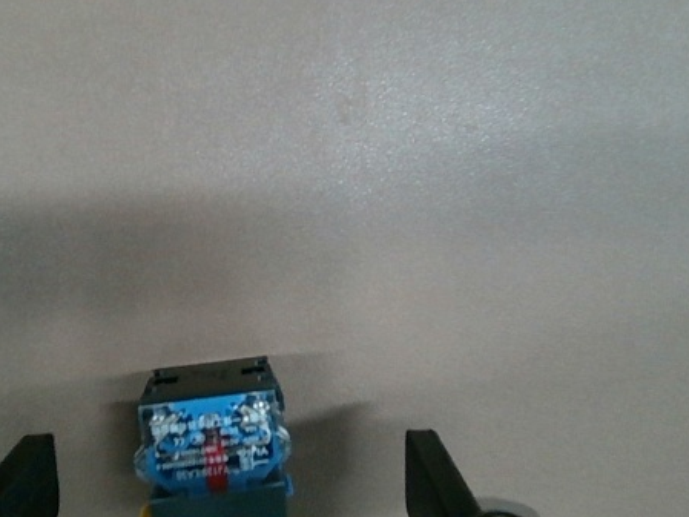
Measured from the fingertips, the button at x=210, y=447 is 2.5 cm away.
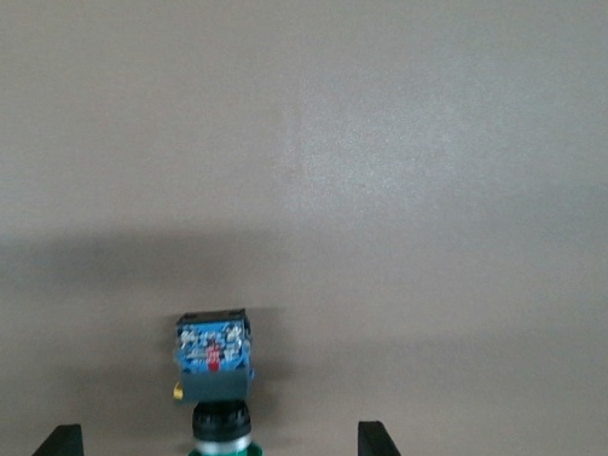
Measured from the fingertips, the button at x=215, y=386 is 5.3 cm away.
